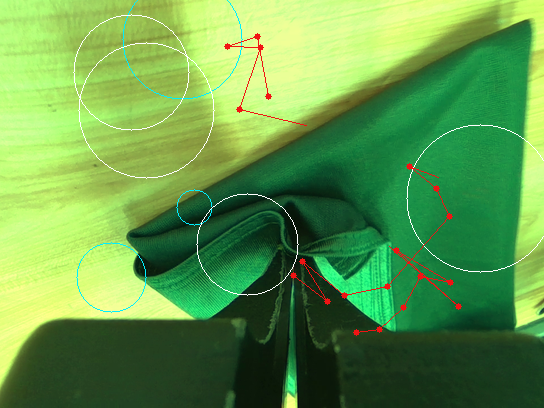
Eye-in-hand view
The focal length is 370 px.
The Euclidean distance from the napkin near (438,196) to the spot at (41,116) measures 0.15m.
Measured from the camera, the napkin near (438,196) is 0.16m away.
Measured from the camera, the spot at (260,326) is 0.07m away.
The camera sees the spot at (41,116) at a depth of 0.10m.
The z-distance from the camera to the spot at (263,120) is 0.12m.
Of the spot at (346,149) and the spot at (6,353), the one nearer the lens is the spot at (346,149).
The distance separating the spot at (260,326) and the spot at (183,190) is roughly 0.07m.
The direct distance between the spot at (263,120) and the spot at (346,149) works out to 0.03m.
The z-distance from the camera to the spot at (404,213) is 0.16m.
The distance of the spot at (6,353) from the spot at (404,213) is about 0.18m.
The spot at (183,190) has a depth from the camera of 0.13m.
